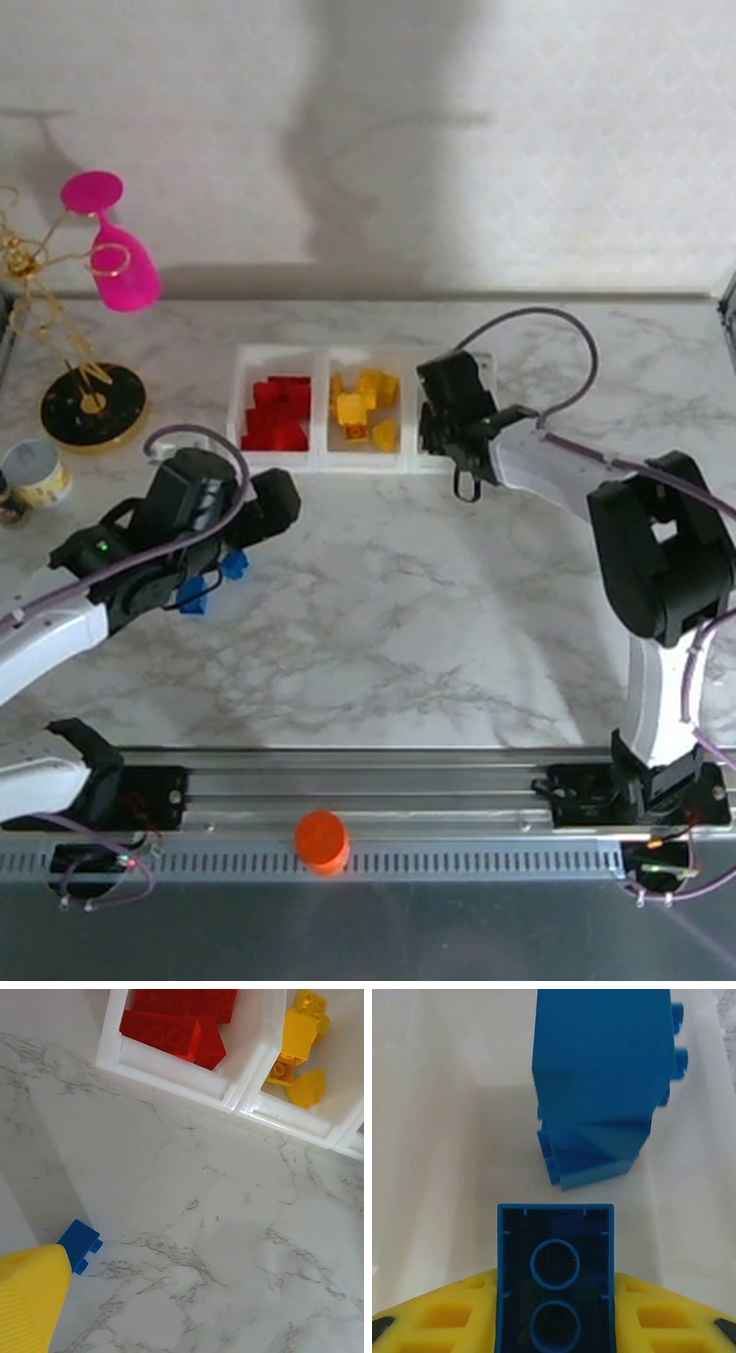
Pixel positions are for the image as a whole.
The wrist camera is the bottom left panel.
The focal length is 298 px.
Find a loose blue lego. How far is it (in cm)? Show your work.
Location: (80, 1245)
Opposite edges: (62, 1236), (87, 1253)
Apparent size = √((87 - 62)² + (1253 - 1236)²) = 30 px
Real size ≈ 1.9 cm
Depth = focal length · real size / apparent size = 298 · 1.9 / 30 = 18.9 cm
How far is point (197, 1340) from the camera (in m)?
0.244
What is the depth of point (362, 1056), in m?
0.297
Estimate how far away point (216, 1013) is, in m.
0.286
